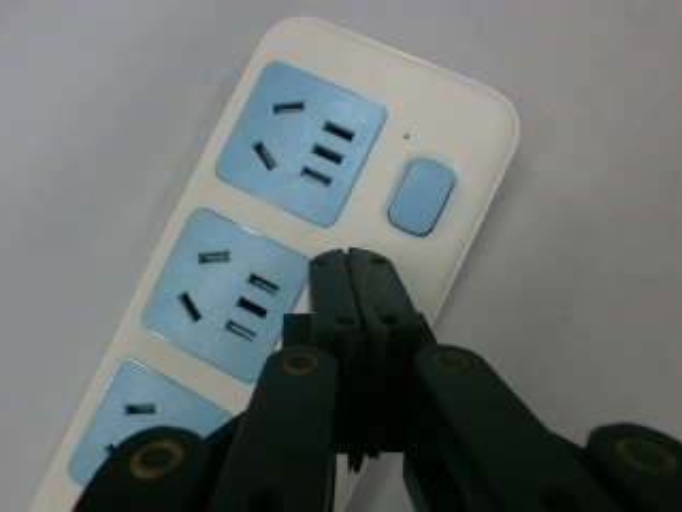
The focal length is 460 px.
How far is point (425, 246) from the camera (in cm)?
11.3
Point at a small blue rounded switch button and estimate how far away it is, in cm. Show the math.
Pixel: (427, 186)
Endpoints: (405, 231), (436, 163)
Apparent size = √((436 − 405)² + (231 − 163)²) = 75 px
Real size ≈ 1.8 cm
Distance from the camera = focal length × real size ÷ apparent size = 460 × 1.8 ÷ 75 = 11.0 cm
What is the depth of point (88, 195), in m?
0.15
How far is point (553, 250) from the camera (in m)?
0.14
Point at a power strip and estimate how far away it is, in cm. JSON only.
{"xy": [356, 154], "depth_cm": 11.6}
